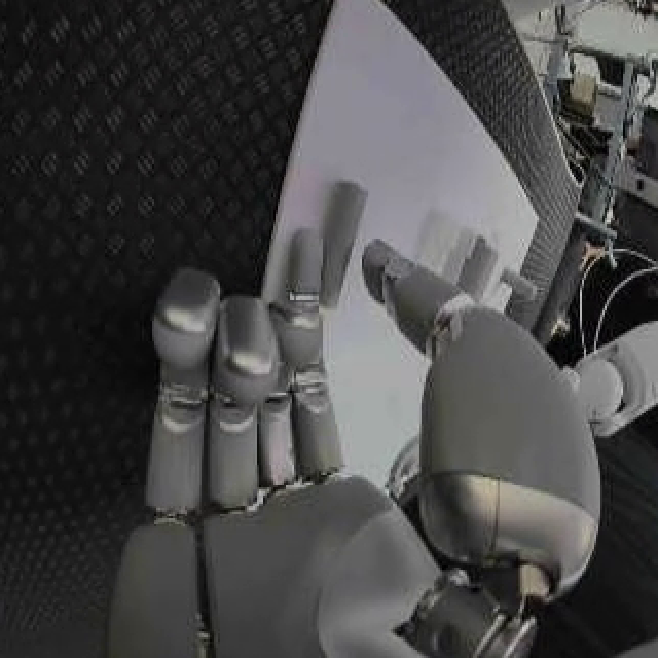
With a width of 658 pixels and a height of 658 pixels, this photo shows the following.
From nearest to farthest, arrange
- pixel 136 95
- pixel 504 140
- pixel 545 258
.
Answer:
pixel 136 95
pixel 504 140
pixel 545 258

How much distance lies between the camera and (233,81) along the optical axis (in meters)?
0.09

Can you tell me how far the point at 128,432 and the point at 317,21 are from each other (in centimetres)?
17.8

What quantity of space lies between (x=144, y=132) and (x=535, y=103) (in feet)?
1.13

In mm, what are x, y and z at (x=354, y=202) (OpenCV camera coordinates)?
(11, -44, 115)

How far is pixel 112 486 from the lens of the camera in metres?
0.12

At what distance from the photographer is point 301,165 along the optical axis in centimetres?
11.1

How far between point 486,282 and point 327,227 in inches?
5.50

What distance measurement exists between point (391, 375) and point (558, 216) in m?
0.44

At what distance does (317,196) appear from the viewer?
122mm

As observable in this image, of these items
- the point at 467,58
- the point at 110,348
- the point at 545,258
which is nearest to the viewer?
the point at 110,348

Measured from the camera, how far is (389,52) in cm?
10.7

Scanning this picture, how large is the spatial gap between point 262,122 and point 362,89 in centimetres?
4.9

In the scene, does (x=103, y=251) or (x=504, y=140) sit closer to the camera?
(x=103, y=251)

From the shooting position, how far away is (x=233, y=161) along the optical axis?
9.9 centimetres

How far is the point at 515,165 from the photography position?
0.736ft

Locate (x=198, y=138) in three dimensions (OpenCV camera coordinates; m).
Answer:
(-0.050, -0.057, 0.088)

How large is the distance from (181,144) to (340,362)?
13.7cm

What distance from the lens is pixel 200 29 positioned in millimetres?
71

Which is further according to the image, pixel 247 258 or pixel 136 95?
pixel 247 258

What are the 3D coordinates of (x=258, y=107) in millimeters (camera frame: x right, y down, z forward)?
(-29, -70, 95)

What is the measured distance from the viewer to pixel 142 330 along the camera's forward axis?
0.10m
